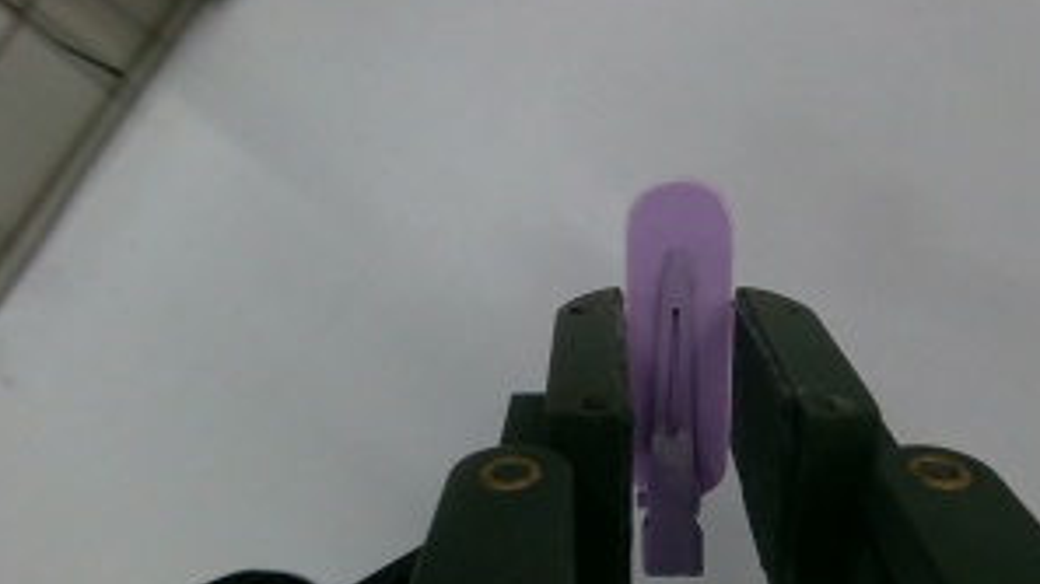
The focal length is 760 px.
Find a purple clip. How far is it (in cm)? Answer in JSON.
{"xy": [677, 260], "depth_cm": 9.1}
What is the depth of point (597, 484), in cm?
7.6
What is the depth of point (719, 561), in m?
0.148
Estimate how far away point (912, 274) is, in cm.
15.0
